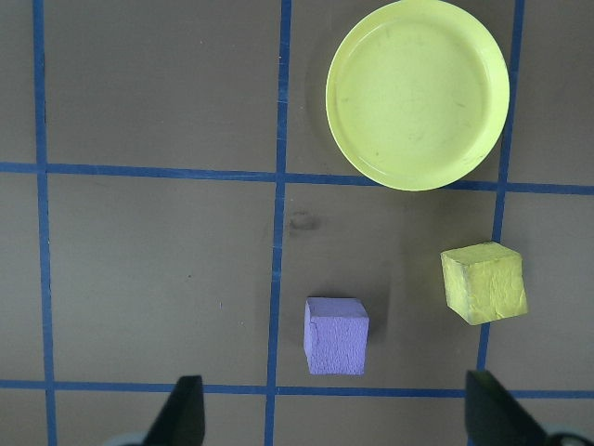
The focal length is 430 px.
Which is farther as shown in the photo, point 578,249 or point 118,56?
point 578,249

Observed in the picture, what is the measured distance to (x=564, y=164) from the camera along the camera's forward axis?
457mm

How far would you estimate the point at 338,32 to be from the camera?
42.6 centimetres

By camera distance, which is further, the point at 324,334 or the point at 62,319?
the point at 62,319

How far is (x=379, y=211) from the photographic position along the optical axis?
45.6 cm

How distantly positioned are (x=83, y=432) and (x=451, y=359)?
1.386ft

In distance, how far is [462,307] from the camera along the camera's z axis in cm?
43.1

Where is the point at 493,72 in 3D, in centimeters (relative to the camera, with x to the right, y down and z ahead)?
(19.3, -15.0, 42.8)

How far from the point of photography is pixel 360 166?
429 mm

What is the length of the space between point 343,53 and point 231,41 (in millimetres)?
111

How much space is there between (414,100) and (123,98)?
292 mm

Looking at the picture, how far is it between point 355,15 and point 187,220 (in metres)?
0.27

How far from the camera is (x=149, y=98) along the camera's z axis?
0.43 metres

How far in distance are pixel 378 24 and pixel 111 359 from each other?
0.45 metres

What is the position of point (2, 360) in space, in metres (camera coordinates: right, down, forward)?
(-0.323, 0.149, 0.462)

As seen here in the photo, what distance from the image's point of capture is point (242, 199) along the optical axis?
447mm

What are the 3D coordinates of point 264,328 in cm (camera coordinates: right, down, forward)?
(-4.0, 11.6, 47.0)

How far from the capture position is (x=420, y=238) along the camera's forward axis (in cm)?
46.2

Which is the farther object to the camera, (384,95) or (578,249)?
(578,249)

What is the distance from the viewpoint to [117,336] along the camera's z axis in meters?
0.46

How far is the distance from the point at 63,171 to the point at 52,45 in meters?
0.12
